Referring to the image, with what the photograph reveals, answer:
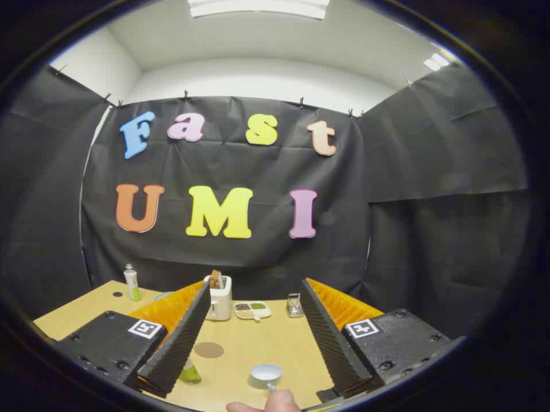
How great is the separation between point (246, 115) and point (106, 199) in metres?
1.051

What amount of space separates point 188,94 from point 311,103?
2.919ft

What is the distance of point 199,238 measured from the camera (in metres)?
0.865

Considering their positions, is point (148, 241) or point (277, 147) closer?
point (148, 241)

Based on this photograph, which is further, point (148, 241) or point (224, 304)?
point (148, 241)

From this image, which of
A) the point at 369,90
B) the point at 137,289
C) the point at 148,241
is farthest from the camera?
the point at 369,90

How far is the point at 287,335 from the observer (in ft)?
1.645

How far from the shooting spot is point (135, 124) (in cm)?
83.5

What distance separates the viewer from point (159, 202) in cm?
84.3

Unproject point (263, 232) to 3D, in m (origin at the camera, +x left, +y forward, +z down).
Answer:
(0.056, 0.939, 0.153)

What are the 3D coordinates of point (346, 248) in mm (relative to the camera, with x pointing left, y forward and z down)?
(-420, 988, 274)

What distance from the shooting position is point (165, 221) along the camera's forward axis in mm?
836

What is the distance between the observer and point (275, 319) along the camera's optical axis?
2.042ft

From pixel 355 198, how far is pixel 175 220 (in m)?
1.028

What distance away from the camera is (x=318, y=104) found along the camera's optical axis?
1151 mm

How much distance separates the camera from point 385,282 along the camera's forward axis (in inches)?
31.00

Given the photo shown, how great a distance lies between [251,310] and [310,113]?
138.3cm
